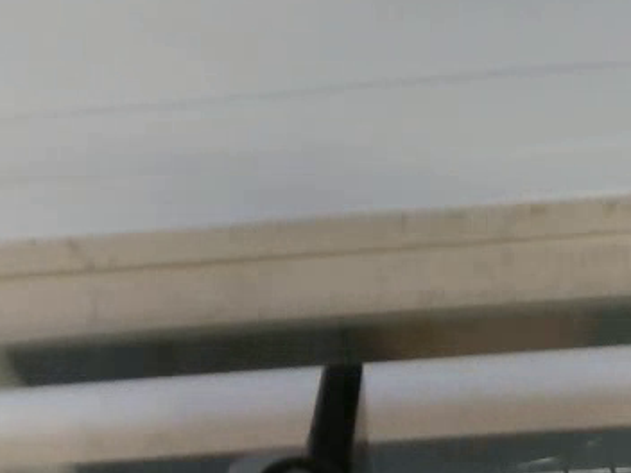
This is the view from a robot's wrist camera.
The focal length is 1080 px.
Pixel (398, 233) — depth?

33.6 cm

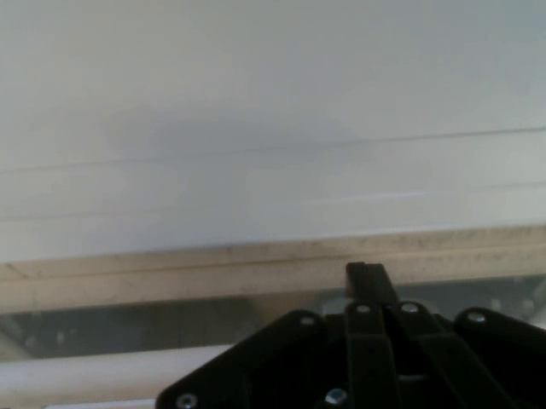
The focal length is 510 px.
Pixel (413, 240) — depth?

25.7 cm

